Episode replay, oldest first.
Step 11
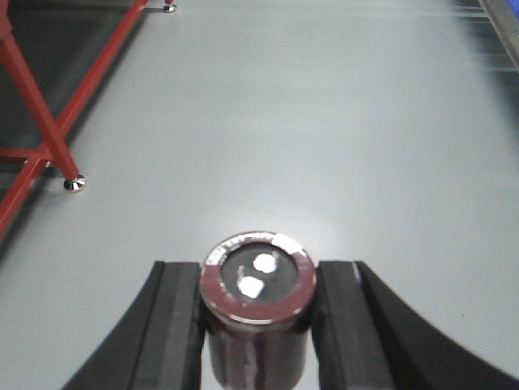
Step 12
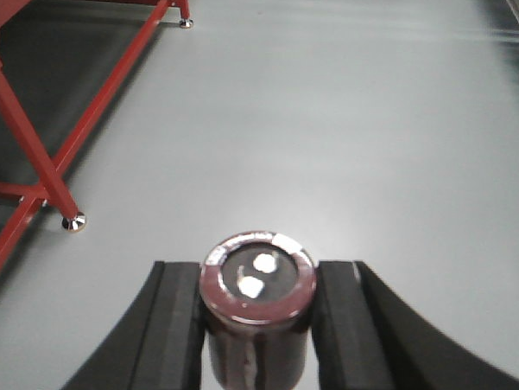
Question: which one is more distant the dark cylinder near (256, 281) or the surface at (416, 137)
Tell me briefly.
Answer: The surface at (416, 137), by depth.

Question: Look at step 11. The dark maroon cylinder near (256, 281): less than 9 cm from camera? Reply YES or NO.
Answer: NO.

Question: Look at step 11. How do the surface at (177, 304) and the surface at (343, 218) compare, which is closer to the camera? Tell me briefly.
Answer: It's the surface at (177, 304).

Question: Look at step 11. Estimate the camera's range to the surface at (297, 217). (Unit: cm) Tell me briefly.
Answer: Maybe 144 cm.

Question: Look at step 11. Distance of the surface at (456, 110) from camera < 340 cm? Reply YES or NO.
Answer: YES.

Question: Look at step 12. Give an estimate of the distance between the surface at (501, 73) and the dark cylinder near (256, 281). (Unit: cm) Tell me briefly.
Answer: About 222 cm.

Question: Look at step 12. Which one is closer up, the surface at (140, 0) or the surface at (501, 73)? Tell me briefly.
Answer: The nearer one is the surface at (501, 73).

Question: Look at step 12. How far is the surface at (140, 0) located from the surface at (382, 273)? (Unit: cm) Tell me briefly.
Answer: Close to 199 cm.

